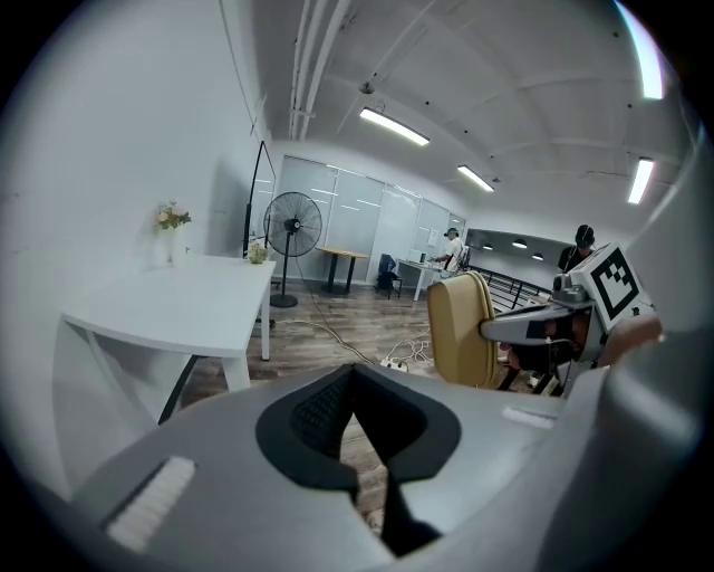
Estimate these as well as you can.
Which is at a greater distance from the camera, the surface at 233,169 or the surface at 205,305?
A) the surface at 233,169 B) the surface at 205,305
A)
Give me the depth of the surface at 388,141.
A) 3.14 meters B) 1.58 meters C) 2.23 meters D) 4.43 meters
A)
Estimate the distance from the camera to the surface at 204,334.
A) 0.28 meters B) 1.16 meters C) 0.57 meters
A)
